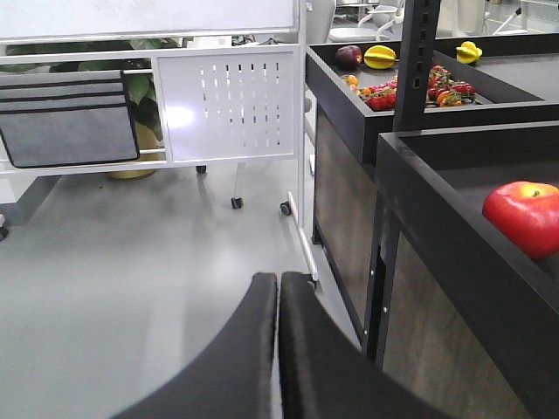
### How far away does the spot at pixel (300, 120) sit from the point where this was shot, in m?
Roughly 1.453 m.

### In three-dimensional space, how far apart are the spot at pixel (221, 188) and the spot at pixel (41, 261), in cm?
Roughly 84.9 cm.

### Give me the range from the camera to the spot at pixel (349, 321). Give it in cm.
The depth is 134.5 cm.

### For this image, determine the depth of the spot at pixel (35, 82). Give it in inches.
Close to 50.7 in.

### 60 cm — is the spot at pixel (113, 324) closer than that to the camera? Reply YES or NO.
NO

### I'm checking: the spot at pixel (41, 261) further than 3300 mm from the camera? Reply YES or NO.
NO

